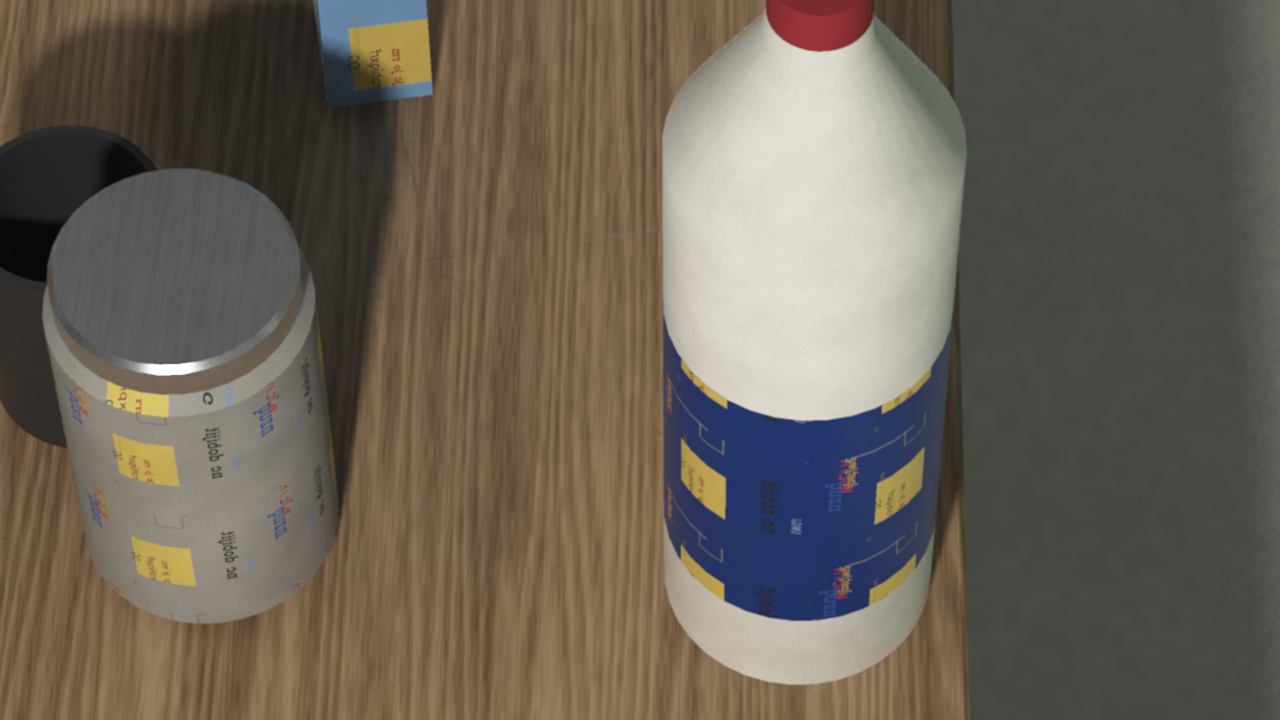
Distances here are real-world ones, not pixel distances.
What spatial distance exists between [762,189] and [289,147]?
0.362 meters

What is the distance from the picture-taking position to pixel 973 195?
8.416ft

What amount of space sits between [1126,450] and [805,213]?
1.186 metres

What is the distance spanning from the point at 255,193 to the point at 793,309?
0.197m

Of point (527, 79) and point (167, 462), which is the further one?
point (527, 79)

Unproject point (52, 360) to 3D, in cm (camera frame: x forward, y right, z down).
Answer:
(143.4, -18.2, 0.0)

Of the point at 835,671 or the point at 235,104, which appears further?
the point at 235,104

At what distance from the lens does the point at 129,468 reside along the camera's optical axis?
4.733ft

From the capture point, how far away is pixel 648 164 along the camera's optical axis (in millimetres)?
1625

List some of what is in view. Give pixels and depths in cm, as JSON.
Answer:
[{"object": "jar", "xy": [192, 394], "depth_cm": 141.2}]

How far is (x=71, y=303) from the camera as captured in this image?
1.413 metres

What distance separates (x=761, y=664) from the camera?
149.9cm

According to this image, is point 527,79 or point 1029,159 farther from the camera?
point 1029,159

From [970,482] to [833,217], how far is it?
3.816 ft

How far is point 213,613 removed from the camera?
1509mm

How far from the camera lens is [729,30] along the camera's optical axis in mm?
1659

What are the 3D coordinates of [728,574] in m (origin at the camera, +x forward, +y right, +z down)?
(1.463, 0.028, 0.068)

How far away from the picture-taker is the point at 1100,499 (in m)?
2.452
